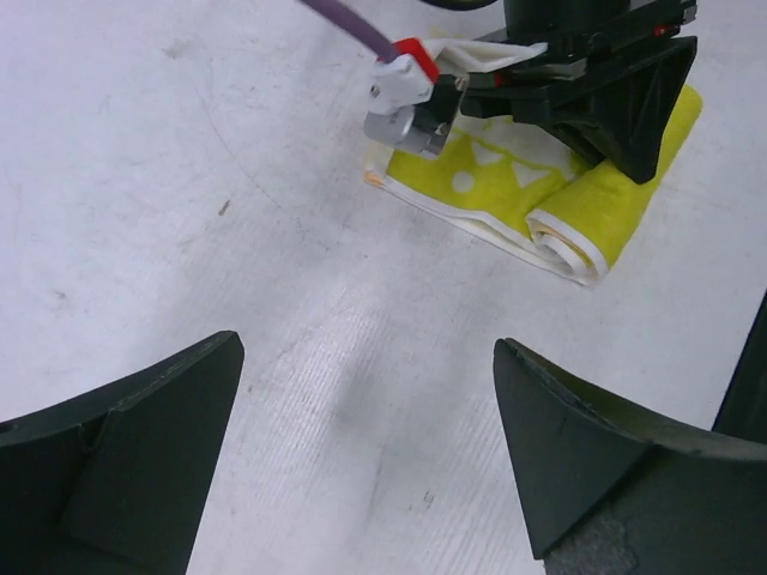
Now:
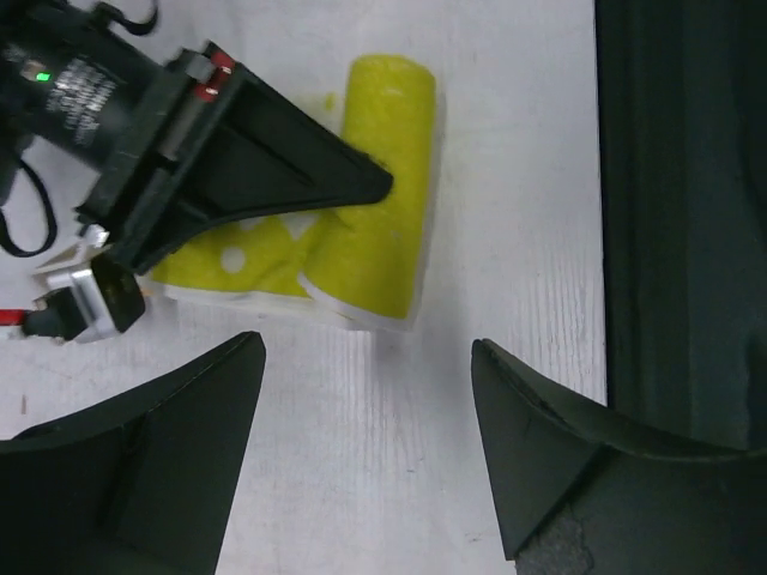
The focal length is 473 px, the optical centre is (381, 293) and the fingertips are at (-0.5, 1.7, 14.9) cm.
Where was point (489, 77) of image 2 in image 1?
[724, 166]
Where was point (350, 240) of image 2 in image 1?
[614, 202]
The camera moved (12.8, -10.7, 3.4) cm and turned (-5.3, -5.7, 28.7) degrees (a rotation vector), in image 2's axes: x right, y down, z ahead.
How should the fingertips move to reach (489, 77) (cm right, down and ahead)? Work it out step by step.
Match in image 1: (724, 166)
Lens distortion: small
Corrected for the turn = (724, 166) rotated by (5.3, 5.7, -28.7) degrees = (687, -75)
Parallax in x = 687 - 489 = 198 px
Pixels from centre = 687 - 381 = 306 px
Depth = (focal length · move right - pixels from centre · move ahead) / parallax = (473 · 12.8 - 306 · 3.4) / 198 = (6054.4 - 1040.4) / 198 = 5014 / 198 = 25.3 cm
Right of the camera ≈ 5.9 cm
Down from the camera ≈ -11.7 cm
From the fingertips = (right, down, depth) - fingertips = (5.9, -11.7, 25.3) - (-0.5, 1.7, 14.9) = (6.4, -13.4, 10.4) cm
Would closing now pinch that exact spot? no
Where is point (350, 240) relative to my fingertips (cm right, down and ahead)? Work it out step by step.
Match in image 1: (614, 202)
Lens distortion: small
Corrected for the turn = (614, 202) rotated by (5.3, 5.7, -28.7) degrees = (591, 29)
Parallax in x = 591 - 350 = 241 px
Pixels from centre = 591 - 381 = 210 px
Depth = (focal length · move right - pixels from centre · move ahead) / parallax = (473 · 12.8 - 210 · 3.4) / 241 = (6054.4 - 714) / 241 = 5340.4 / 241 = 22.2 cm
Right of the camera = (x - centre x) · depth / focal length = (350 - 381) · 22.2 / 473 = -1.5 cm
Down from the camera = (y - centre y) · depth / focal length = (240 - 293) · 22.2 / 473 = -2.5 cm
From the fingertips = (right, down, depth) - fingertips = (-1.5, -2.5, 22.2) - (-0.5, 1.7, 14.9) = (-1.0, -4.2, 7.3) cm
Would closing now pinch that exact spot? no
